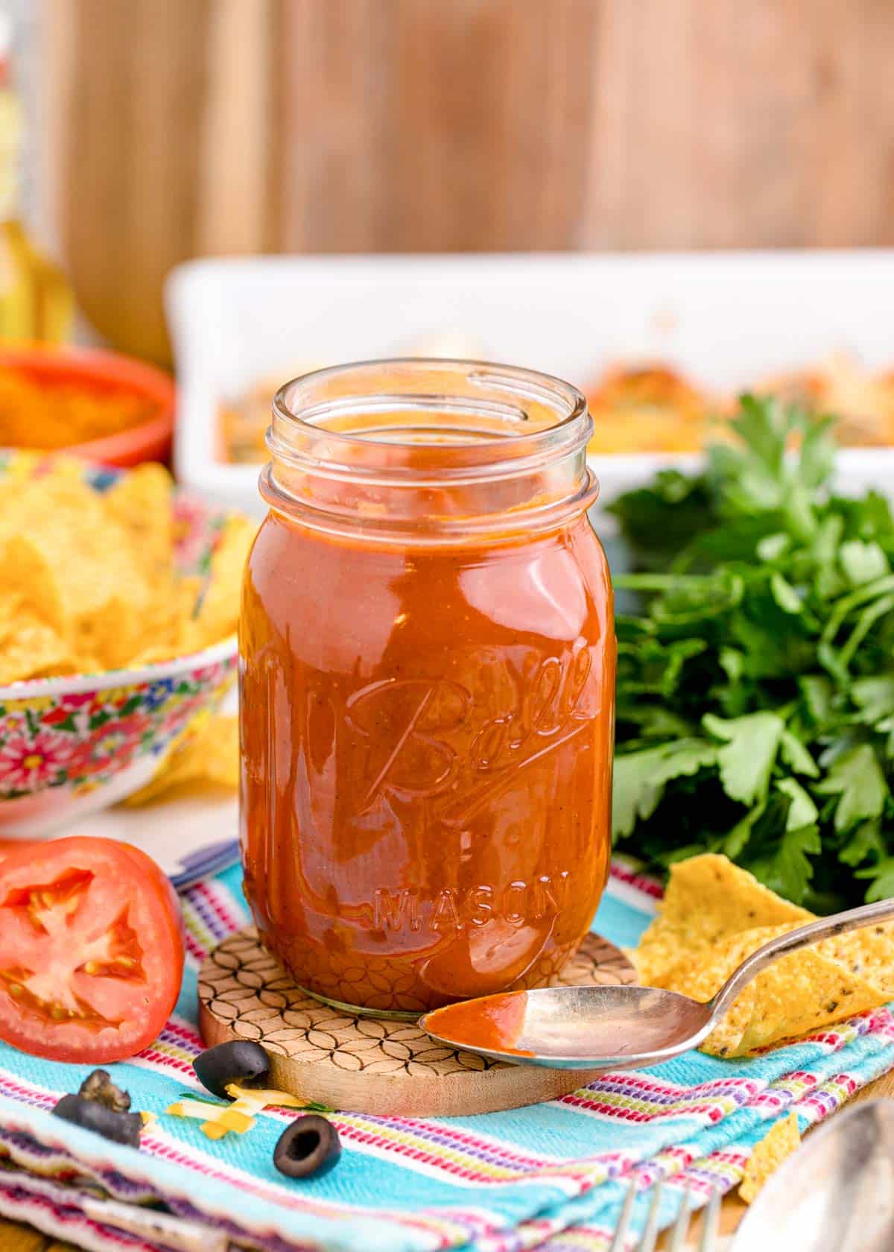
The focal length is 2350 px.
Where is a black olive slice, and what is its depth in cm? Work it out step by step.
Pixel: (100, 1119)
Opposite edges: (58, 1103), (139, 1133)
Span in pixels = sqrt((139 - 58)^2 + (1133 - 1103)^2) = 86 px
Physical span: about 1.8 cm
Depth = focal length * physical span / span in pixels = 2350 * 1.8 / 86 = 49.2 cm
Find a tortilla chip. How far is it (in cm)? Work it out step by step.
Pixel: (772, 993)
Opposite edges: (660, 983), (888, 996)
Span in pixels = sqrt((888 - 660)^2 + (996 - 983)^2) = 228 px
Physical span: about 5.0 cm
Depth = focal length * physical span / span in pixels = 2350 * 5.0 / 228 = 51.5 cm
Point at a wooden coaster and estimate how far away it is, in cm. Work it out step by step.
Pixel: (372, 1042)
Opposite edges: (200, 1019), (590, 1072)
Span in pixels = sqrt((590 - 200)^2 + (1072 - 1019)^2) = 394 px
Physical span: about 8.5 cm
Depth = focal length * physical span / span in pixels = 2350 * 8.5 / 394 = 50.7 cm
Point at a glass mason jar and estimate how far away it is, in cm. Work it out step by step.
Pixel: (426, 686)
Opposite edges: (416, 1012), (430, 361)
Span in pixels = sqrt((430 - 416)^2 + (1012 - 361)^2) = 651 px
Physical span: about 13.9 cm
Depth = focal length * physical span / span in pixels = 2350 * 13.9 / 651 = 50.2 cm
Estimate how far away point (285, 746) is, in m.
0.506
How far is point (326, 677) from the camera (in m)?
0.492
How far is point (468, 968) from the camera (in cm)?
51.4
